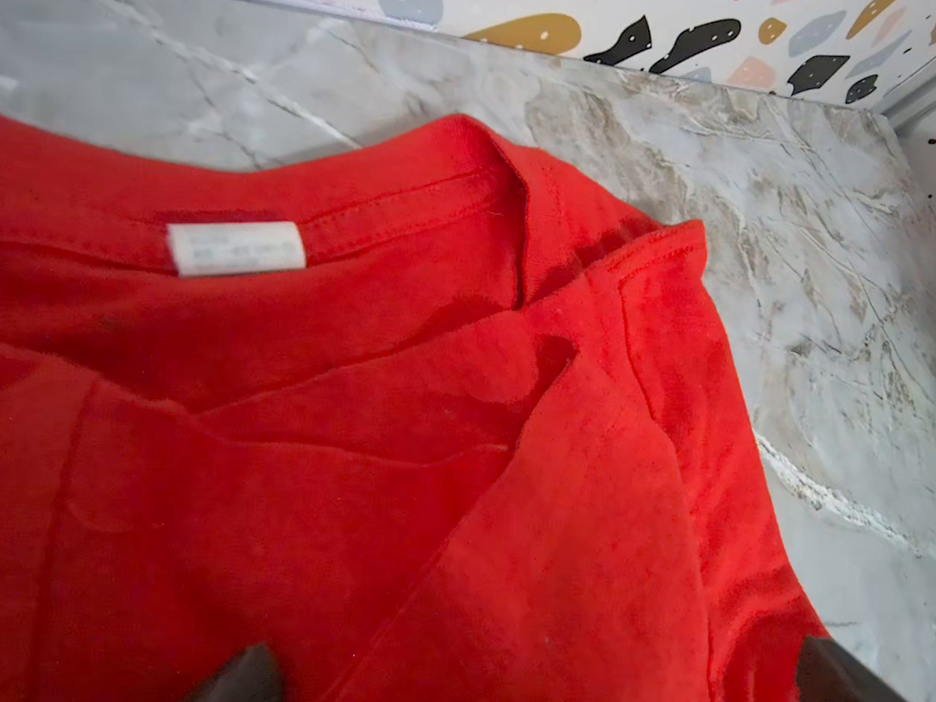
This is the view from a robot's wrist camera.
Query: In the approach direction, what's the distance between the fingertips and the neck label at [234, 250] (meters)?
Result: roughly 0.060 m
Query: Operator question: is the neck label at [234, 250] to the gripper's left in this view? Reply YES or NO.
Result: YES
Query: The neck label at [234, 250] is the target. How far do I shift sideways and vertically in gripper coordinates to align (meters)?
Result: 0.068 m left and 0.057 m up
